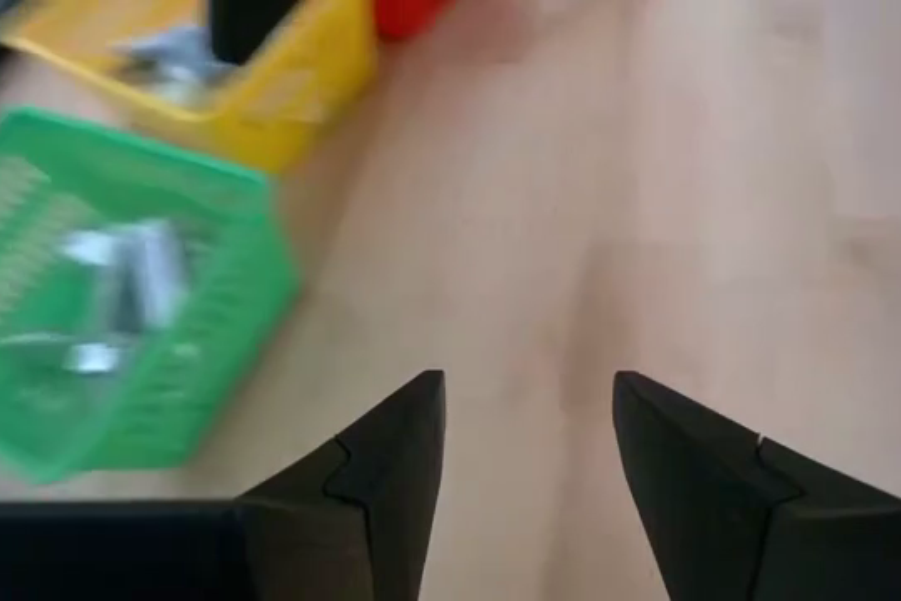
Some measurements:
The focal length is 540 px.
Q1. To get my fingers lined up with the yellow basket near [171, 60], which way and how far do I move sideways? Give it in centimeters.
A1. left by 17.1 centimeters

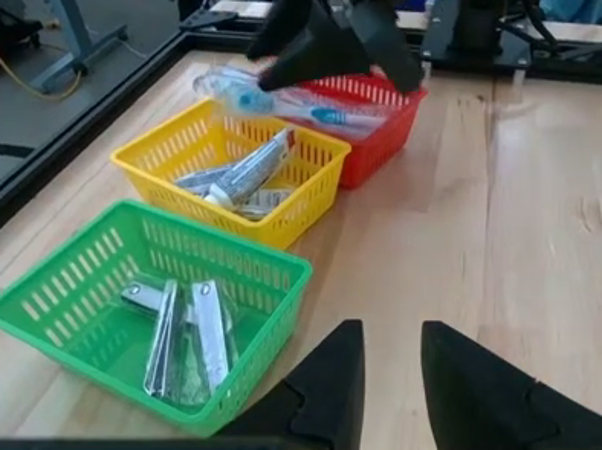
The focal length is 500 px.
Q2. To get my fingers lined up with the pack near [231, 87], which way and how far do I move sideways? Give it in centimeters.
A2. left by 10.2 centimeters

